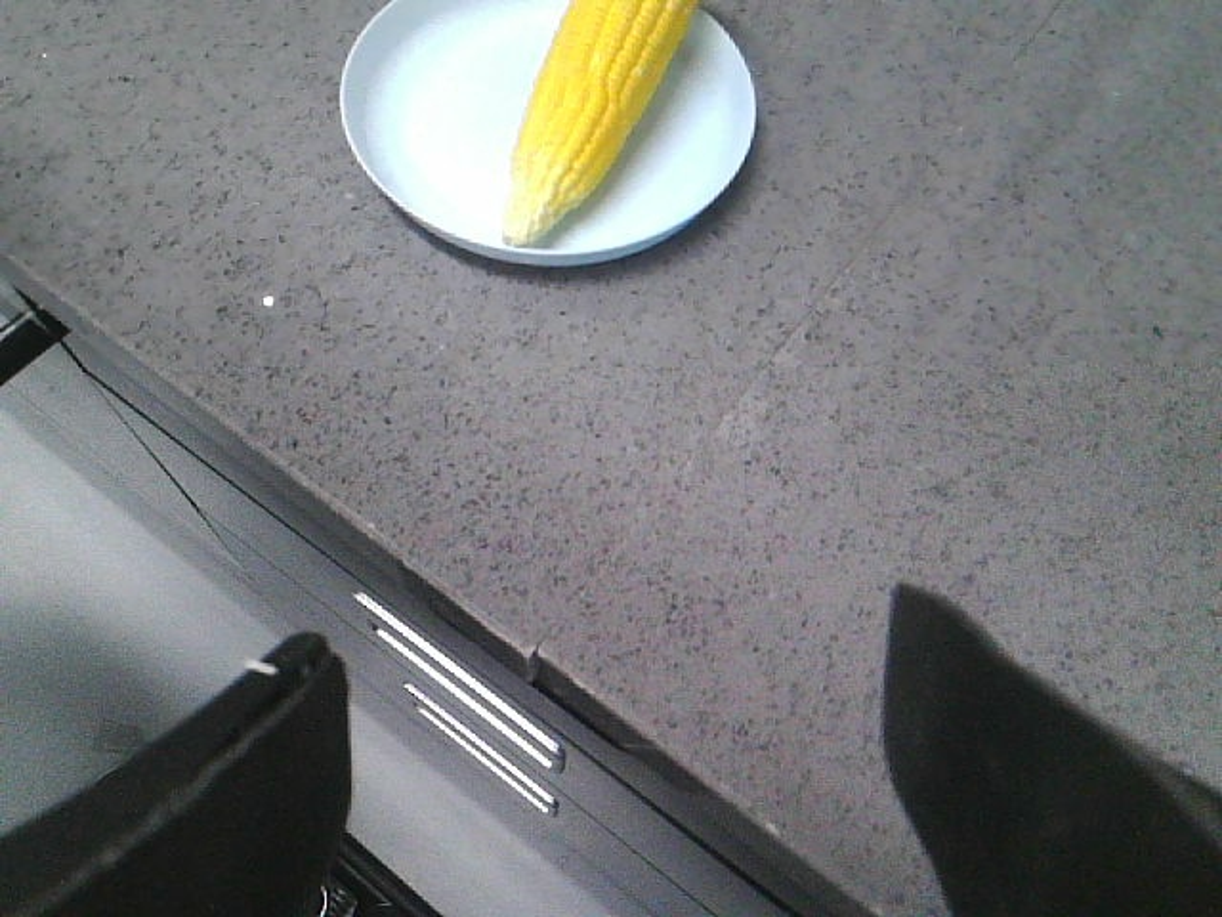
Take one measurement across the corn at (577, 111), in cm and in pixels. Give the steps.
Actual size ≈ 4.3 cm
Opposite edges: (532, 92), (629, 133)
Size in pixels = √((629 − 532)² + (133 − 92)²) = 105 px
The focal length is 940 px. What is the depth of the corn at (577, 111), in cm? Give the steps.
Distance from the camera = focal length × actual size ÷ size in pixels = 940 × 4.3 ÷ 105 = 38.5 cm
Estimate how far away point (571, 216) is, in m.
0.41
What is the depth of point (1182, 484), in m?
0.37
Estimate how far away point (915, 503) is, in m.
0.36
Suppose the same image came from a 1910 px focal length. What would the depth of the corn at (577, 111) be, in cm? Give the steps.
Distance from the camera = focal length × actual size ÷ size in pixels = 1910 × 4.3 ÷ 105 = 78.2 cm
